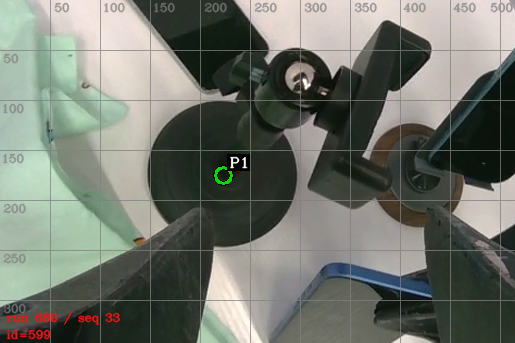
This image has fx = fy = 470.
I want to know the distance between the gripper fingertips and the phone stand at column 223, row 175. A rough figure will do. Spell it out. twenty-one centimetres
